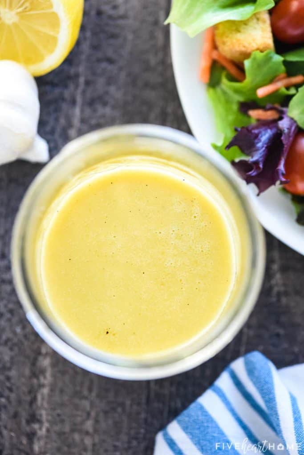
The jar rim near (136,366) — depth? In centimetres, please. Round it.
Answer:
Around 26 centimetres.
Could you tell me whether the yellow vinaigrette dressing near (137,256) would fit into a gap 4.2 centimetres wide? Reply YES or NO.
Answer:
NO.
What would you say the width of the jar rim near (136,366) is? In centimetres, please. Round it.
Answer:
9 centimetres, roughly.
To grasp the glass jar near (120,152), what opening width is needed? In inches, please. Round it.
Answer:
Close to 3 inches.
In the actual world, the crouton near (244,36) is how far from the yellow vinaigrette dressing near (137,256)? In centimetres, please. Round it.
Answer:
8 centimetres
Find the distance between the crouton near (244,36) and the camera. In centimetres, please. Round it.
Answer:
Approximately 26 centimetres.
